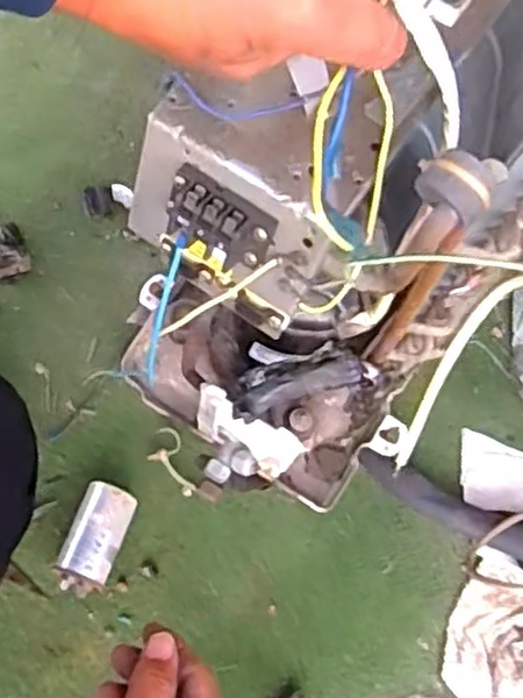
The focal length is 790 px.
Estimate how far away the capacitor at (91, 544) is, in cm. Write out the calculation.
Endpoints: (109, 483), (64, 590)
Physical size ≈ 11.0 cm
Apparent size = √((109 − 64)² + (590 − 483)²) = 116 px
Distance from the camera = focal length × physical size ÷ apparent size = 790 × 11.0 ÷ 116 = 74.9 cm
